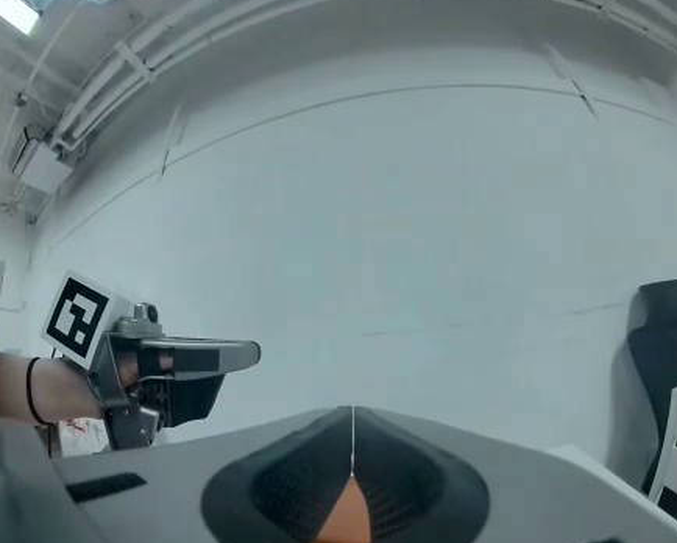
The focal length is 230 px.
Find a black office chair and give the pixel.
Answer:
(673,344)

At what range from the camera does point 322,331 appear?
802 mm

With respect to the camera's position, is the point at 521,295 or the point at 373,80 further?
the point at 373,80

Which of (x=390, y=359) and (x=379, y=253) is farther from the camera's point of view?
(x=379, y=253)

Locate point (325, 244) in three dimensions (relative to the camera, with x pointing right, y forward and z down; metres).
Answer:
(-0.049, 0.870, -0.101)

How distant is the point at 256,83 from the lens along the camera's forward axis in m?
1.28

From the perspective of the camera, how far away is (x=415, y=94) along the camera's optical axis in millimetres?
929

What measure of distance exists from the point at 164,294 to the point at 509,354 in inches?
59.52

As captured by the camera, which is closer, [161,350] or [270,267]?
[161,350]

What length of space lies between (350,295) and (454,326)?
1.193 feet

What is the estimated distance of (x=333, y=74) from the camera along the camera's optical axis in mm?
1107

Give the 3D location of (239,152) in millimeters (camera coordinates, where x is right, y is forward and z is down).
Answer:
(-513, 1121, -613)

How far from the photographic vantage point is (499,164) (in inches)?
29.82

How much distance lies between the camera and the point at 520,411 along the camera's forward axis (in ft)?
1.84

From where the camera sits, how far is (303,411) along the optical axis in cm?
75.6

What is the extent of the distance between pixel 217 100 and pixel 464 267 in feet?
5.98

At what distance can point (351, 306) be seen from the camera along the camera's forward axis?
793 millimetres

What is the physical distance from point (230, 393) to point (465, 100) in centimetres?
162.4
